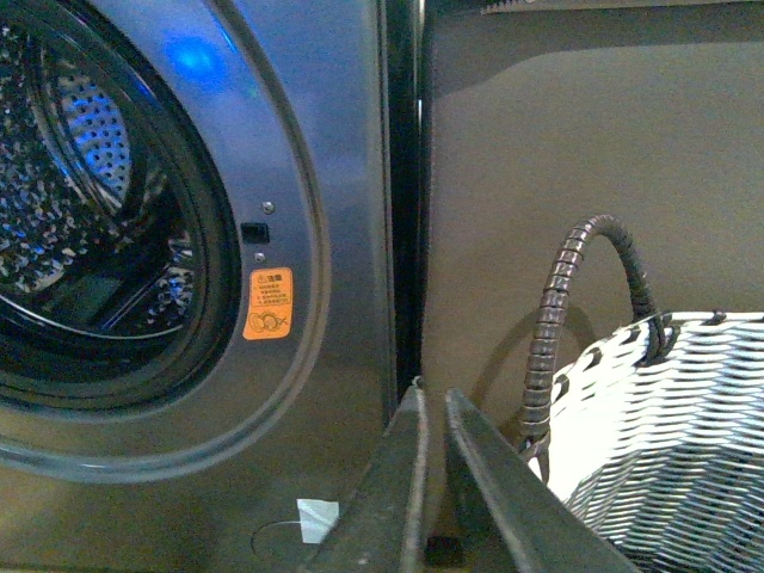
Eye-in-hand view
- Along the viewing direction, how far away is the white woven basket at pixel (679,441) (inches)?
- approximately 14.0in
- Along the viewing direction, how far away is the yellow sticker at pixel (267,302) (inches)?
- approximately 13.6in
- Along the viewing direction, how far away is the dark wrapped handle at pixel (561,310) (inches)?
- approximately 7.8in
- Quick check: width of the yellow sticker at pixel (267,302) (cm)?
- approximately 3.3cm
